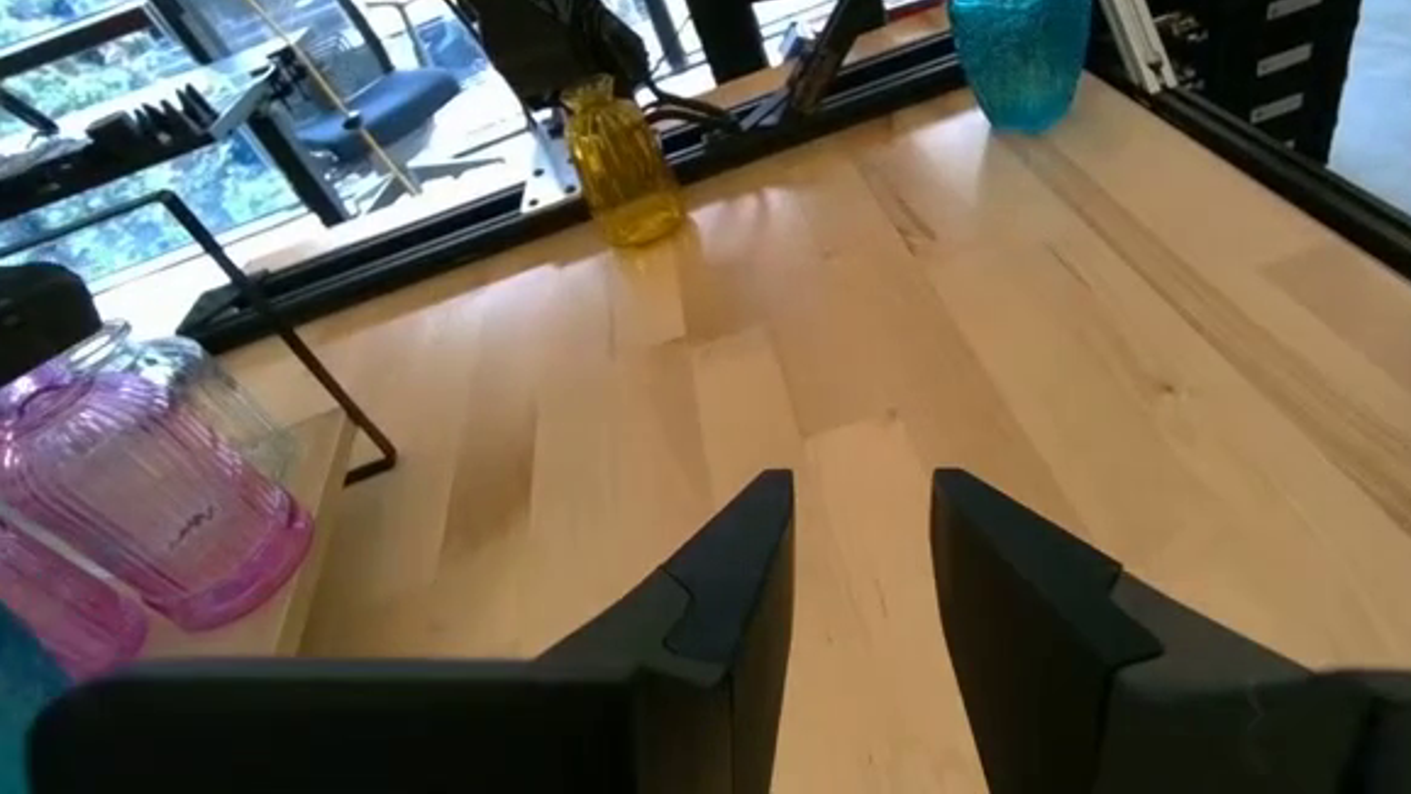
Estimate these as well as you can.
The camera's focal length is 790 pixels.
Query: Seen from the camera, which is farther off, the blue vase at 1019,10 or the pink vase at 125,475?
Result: The blue vase.
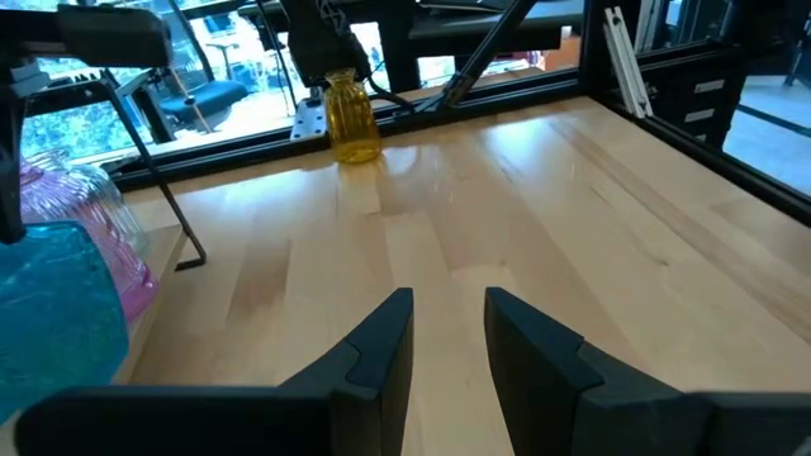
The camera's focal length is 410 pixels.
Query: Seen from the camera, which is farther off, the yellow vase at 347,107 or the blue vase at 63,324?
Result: The yellow vase.
